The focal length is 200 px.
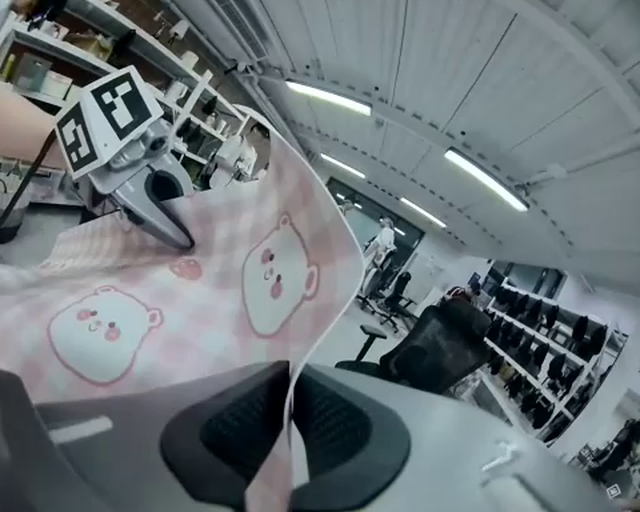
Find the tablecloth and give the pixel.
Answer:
(130, 316)

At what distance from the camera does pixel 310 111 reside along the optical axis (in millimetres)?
3597

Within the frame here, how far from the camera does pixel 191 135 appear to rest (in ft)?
6.474

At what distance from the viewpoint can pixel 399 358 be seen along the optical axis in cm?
124.5

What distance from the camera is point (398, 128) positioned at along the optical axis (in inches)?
108.84

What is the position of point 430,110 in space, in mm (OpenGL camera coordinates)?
(1354, 1733, -1985)

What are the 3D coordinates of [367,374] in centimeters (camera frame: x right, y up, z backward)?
(31.0, -73.1, -113.6)

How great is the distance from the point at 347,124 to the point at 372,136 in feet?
1.750

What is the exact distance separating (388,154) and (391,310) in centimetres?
326.2

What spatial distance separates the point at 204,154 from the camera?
2.826m

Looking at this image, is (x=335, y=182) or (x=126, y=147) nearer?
(x=126, y=147)

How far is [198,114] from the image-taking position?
7.273ft

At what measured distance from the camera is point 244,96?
10.099 ft

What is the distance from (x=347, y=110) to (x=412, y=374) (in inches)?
145.34

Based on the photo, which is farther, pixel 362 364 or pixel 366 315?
pixel 366 315

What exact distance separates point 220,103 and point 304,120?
96.11 inches

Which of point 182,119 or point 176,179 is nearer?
point 176,179

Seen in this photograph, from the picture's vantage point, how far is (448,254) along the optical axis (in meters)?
5.353
